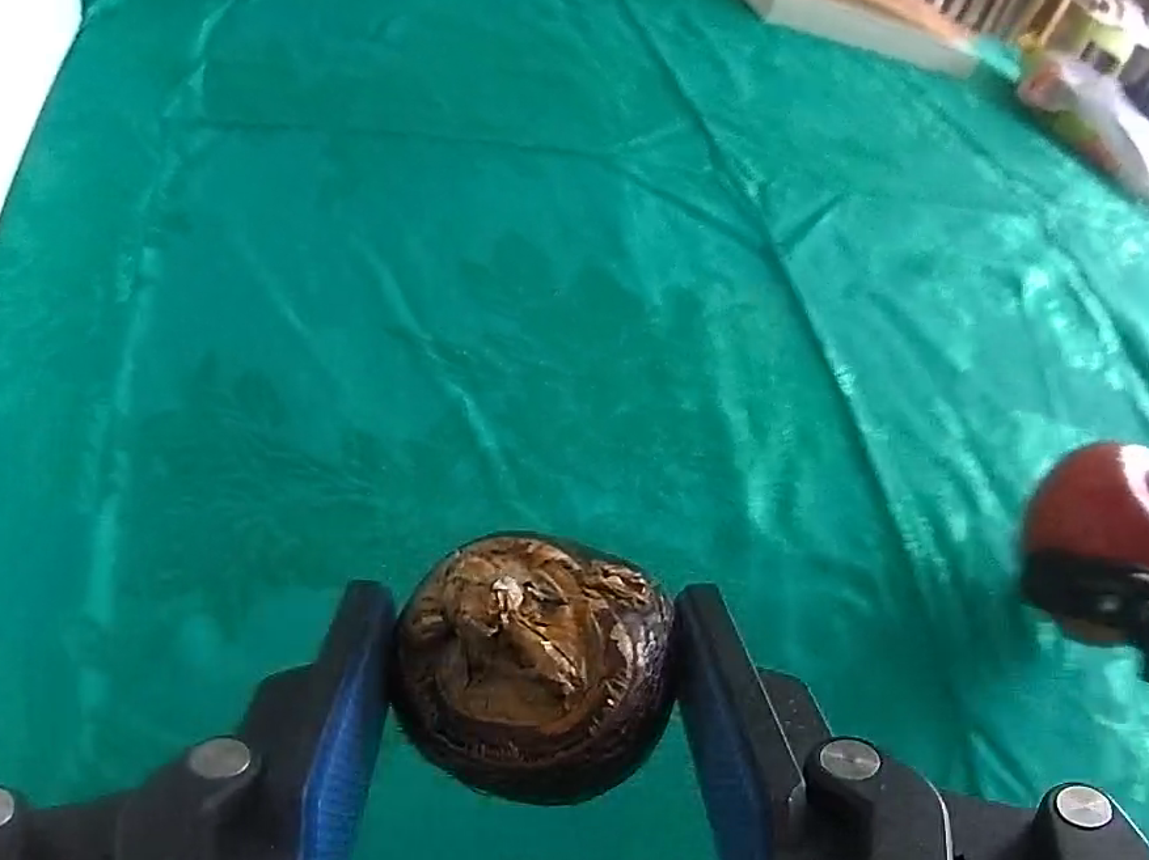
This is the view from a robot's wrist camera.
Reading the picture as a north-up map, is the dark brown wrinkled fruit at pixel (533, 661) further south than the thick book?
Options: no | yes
yes
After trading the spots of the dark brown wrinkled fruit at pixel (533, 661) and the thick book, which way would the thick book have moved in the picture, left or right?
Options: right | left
left
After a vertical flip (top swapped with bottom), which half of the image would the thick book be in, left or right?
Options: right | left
right
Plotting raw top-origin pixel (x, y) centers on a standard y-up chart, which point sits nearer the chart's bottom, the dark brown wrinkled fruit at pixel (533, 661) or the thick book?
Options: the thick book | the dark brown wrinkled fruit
the thick book
